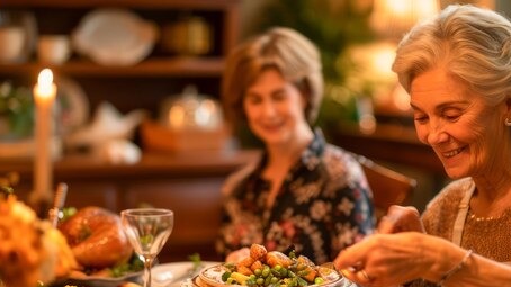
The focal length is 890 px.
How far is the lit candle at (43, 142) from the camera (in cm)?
152.1
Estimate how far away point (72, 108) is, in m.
4.707
